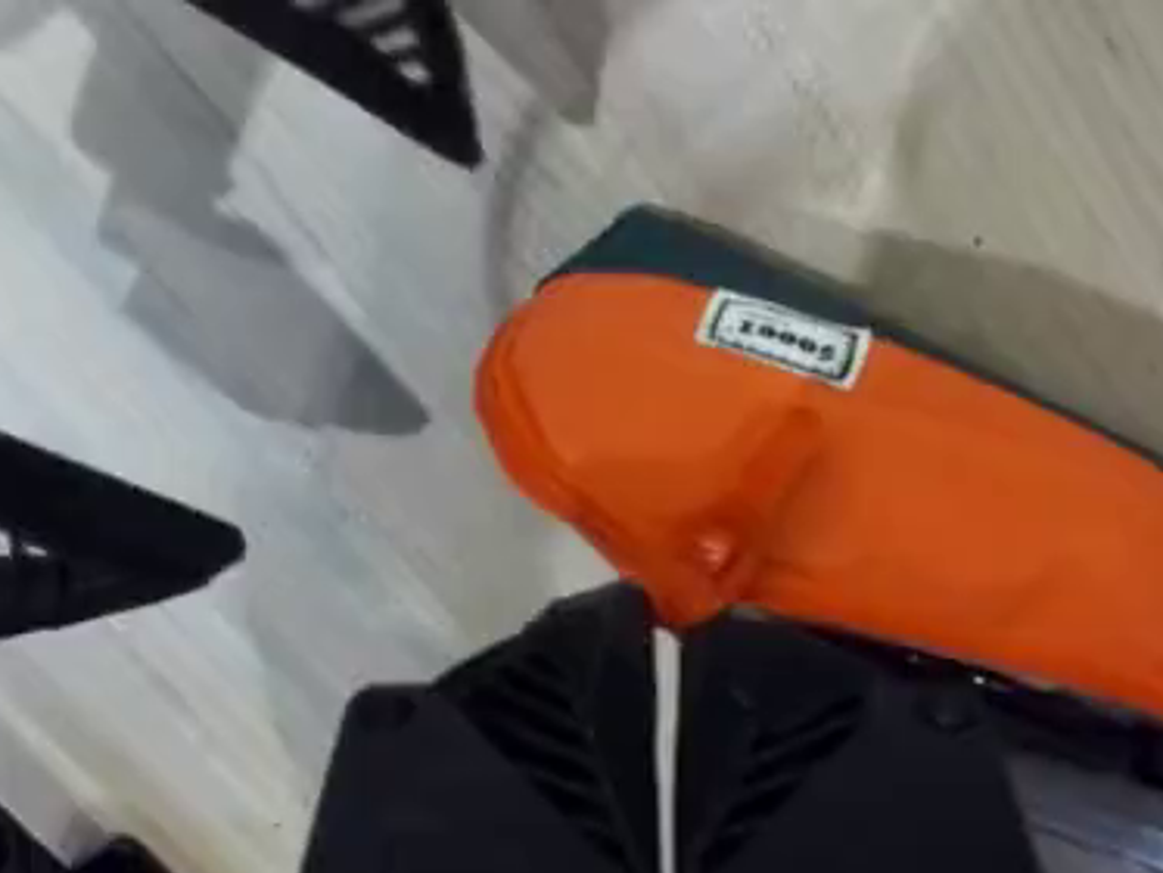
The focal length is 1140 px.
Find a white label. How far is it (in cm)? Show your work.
Pixel: (800, 343)
Endpoints: (706, 311), (863, 362)
Size in pixels = √((863 − 706)² + (362 − 311)²) = 165 px
True size ≈ 3.7 cm
Distance = focal length × true size ÷ size in pixels = 1140 × 3.7 ÷ 165 = 25.6 cm
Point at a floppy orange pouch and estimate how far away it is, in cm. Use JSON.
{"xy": [800, 470], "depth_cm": 23.1}
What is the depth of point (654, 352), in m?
0.25
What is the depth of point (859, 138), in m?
0.28
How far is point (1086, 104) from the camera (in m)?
0.26
